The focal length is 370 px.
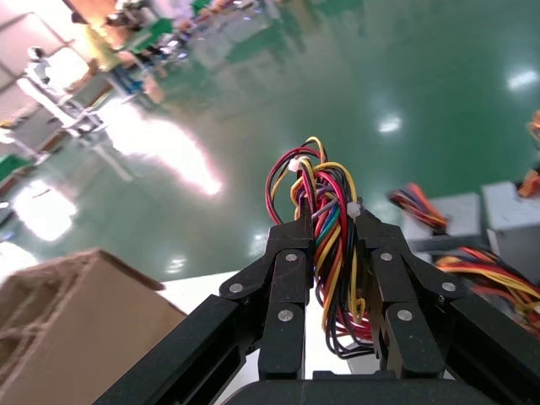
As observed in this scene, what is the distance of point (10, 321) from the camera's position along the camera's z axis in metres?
0.578

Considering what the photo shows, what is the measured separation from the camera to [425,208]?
395mm

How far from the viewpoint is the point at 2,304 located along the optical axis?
2.109 ft

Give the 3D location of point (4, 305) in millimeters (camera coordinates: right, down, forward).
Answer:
(-434, 170, 643)

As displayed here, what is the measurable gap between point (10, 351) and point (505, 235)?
67.5 cm

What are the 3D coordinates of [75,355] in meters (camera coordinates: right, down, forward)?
(-0.235, 0.187, 0.467)

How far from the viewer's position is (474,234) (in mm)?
358

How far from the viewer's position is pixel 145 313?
1.756 feet

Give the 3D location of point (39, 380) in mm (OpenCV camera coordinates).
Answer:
(-258, 200, 435)

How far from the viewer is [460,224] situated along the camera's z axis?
0.371 m

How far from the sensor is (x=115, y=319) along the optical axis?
51.3 centimetres

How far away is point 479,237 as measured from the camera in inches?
14.24

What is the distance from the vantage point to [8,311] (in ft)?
2.110
